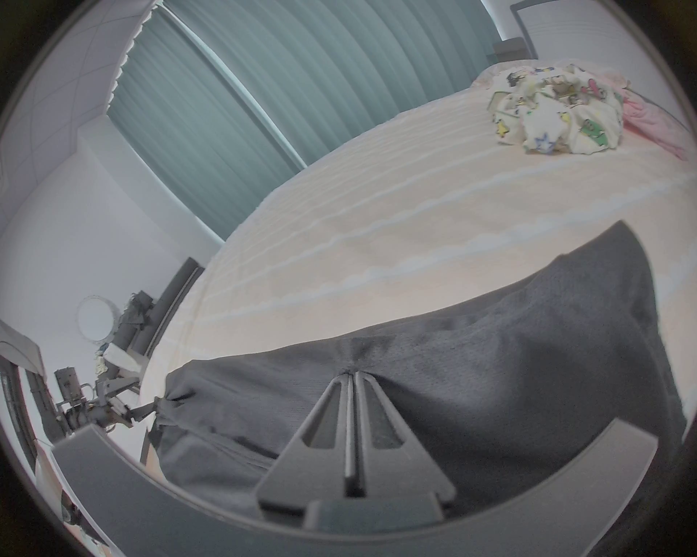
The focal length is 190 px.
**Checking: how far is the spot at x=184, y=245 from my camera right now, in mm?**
1783 mm

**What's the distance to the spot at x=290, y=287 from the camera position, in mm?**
221 mm

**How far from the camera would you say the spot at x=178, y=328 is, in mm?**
452 mm

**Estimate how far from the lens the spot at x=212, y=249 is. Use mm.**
2028 mm

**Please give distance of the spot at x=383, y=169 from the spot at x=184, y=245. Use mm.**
2506 mm

